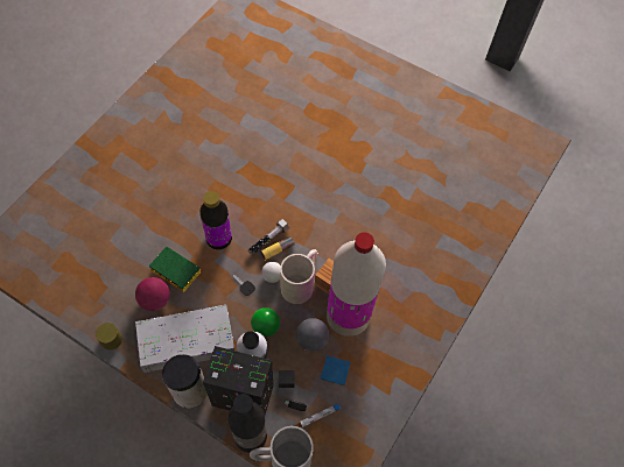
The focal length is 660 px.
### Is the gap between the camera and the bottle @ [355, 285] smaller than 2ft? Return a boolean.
false

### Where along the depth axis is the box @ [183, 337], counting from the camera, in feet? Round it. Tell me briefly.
Maybe 4ft.

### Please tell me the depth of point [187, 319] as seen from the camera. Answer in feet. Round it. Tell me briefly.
Somewhere near 4ft.

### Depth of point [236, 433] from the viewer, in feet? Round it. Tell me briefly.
Maybe 3ft.

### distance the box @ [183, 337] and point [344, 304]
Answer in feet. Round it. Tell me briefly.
About 1ft apart.

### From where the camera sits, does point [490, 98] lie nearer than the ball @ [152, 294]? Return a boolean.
false

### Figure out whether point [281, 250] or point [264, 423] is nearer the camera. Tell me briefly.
Point [264, 423] is nearer the lens.

